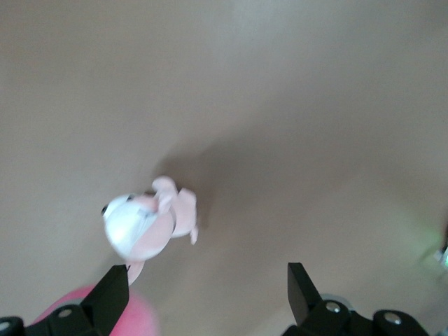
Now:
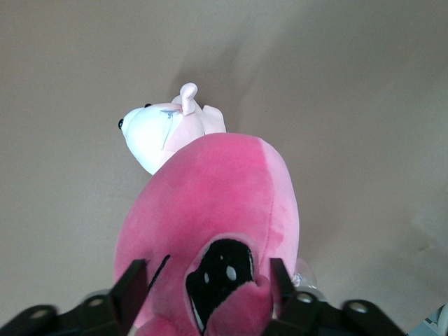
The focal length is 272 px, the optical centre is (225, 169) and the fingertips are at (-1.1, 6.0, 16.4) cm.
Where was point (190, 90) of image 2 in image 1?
[168, 198]
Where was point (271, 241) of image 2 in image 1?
out of view
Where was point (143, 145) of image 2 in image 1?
[119, 236]
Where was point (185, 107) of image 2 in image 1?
[161, 211]
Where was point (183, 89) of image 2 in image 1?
[161, 197]
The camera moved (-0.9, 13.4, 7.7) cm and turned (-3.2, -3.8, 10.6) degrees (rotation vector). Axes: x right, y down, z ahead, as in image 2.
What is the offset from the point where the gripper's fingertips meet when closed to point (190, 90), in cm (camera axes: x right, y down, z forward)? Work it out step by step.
Same point in image 1: (168, 198)
Lens distortion: small
With the camera's turn undone = (168, 198) rotated by (3.2, 3.8, -10.6) degrees = (192, 191)
Disparity in y = 191 - 90 = 101 px
Pixels from centre = 191 - 169 = 22 px
Depth = (focal length * move down - pixels from centre * move ahead) / disparity = (272 * 13.4 - 22 * 7.7) / 101 = (3644.8 - 169.4) / 101 = 3475.4 / 101 = 34.4 cm
Right of the camera = (x - centre x) * depth / focal length = (190 - 225) * 34.4 / 272 = -4.4 cm
Down from the camera = (y - centre y) * depth / focal length = (90 - 169) * 34.4 / 272 = -10.0 cm
From the fingertips = (right, down, depth) - fingertips = (-4.4, -10.0, 34.4) - (-1.1, 6.0, 16.4) = (-3.3, -16.0, 18.0) cm
Is that point where the fingertips would close? no
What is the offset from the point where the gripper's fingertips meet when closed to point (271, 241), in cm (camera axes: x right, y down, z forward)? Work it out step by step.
Same point in image 1: out of view, so can't triangulate
Depth by eye ~ 15.0 cm
Right of the camera = (x - centre x) * depth / focal length = (271 - 225) * 15.0 / 272 = 2.5 cm
Down from the camera = (y - centre y) * depth / focal length = (241 - 169) * 15.0 / 272 = 4.0 cm
From the fingertips = (right, down, depth) - fingertips = (2.5, 4.0, 15.0) - (-1.1, 6.0, 16.4) = (3.6, -2.0, -1.4) cm
Is that point where the fingertips would close? no
